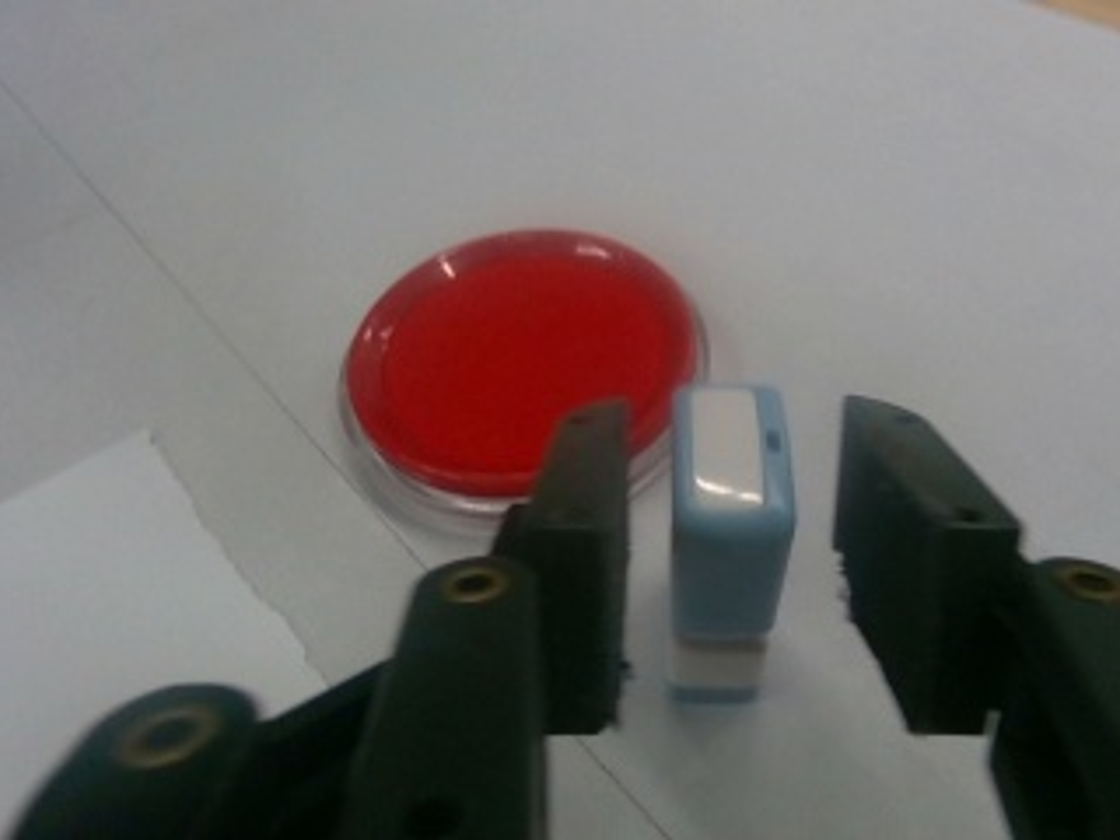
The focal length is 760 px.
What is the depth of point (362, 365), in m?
0.16
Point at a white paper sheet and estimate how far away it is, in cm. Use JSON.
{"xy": [92, 603], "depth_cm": 14.7}
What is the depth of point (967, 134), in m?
0.24
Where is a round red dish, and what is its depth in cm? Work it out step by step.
Position in the image: (537, 323)
Edge pixels: (355, 418), (685, 301)
Size in pixels = √((685 − 355)² + (418 − 301)²) = 350 px
True size ≈ 7.4 cm
Distance from the camera = focal length × true size ÷ size in pixels = 760 × 7.4 ÷ 350 = 16.1 cm
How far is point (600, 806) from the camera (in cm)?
12.3
